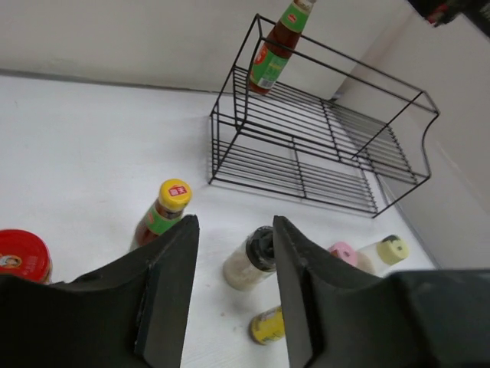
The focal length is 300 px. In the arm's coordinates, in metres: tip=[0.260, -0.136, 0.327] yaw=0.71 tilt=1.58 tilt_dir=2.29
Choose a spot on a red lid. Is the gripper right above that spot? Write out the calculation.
Red lid: at (24, 254)
Spot straight below the gripper: (137, 348)
Offset right in the image ~ -0.127 m
Offset up in the image ~ 0.039 m
Image right, in the arm's axes = (cos(yaw), sin(yaw)) = (cos(0.71), sin(0.71)) = (0.758, 0.652)
Image up, in the arm's axes = (-sin(yaw), cos(yaw)) = (-0.652, 0.758)
Move = offset right * image right + offset up * image up = -0.127 * (0.758, 0.652) + 0.039 * (-0.652, 0.758) = (-0.122, -0.053) m
Goal = tip + move = (0.260, -0.136) + (-0.122, -0.053) = (0.138, -0.189) m
Distance to move = sqrt((-0.122)**2 + (-0.053)**2) = 0.133 m
Lined up (within 0.02 m)? 0.133 >= 0.02, so no
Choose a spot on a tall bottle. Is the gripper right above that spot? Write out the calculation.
Tall bottle: at (271, 59)
Spot straight below the gripper: (137, 348)
Offset right in the image ~ 0.094 m
Offset up in the image ~ 0.406 m
Image right, in the arm's axes = (cos(yaw), sin(yaw)) = (cos(0.71), sin(0.71)) = (0.758, 0.652)
Image up, in the arm's axes = (-sin(yaw), cos(yaw)) = (-0.652, 0.758)
Move = offset right * image right + offset up * image up = 0.094 * (0.758, 0.652) + 0.406 * (-0.652, 0.758) = (-0.193, 0.369) m
Goal = tip + move = (0.260, -0.136) + (-0.193, 0.369) = (0.067, 0.233) m
Distance to move = sqrt((-0.193)**2 + 0.369**2) = 0.416 m
Lined up (within 0.02 m)? 0.416 >= 0.02, so no
